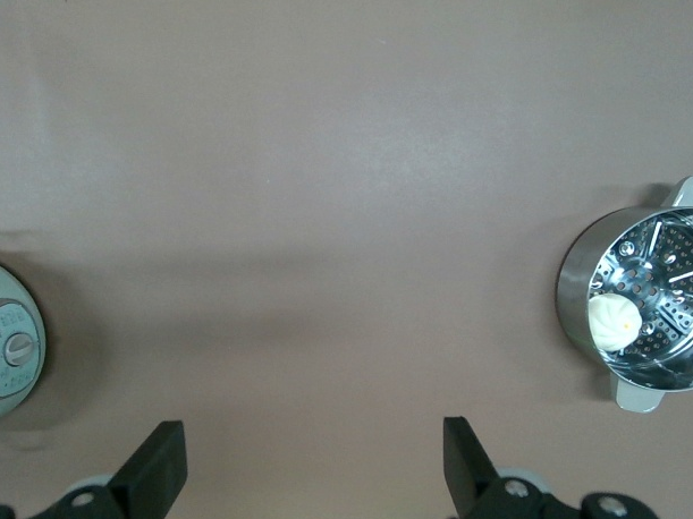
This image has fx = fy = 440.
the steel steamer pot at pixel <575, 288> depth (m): 0.57
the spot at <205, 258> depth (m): 0.60
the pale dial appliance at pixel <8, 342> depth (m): 0.52
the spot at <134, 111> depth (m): 0.57
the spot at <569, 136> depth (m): 0.58
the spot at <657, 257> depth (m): 0.61
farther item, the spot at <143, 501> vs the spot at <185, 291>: spot at <185, 291>
